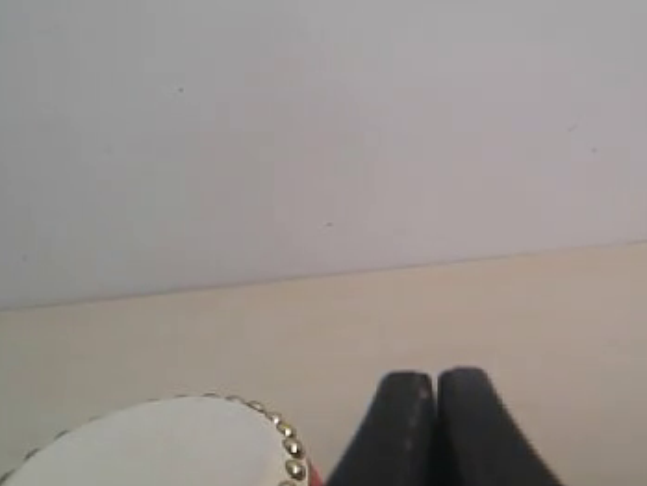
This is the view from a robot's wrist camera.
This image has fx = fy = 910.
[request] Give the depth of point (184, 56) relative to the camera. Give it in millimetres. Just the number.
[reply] 628
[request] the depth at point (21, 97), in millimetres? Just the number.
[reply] 647
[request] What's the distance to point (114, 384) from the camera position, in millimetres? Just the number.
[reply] 615
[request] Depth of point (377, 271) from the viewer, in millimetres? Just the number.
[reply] 702
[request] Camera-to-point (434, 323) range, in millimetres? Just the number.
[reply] 623
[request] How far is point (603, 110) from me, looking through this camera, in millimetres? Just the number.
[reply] 634
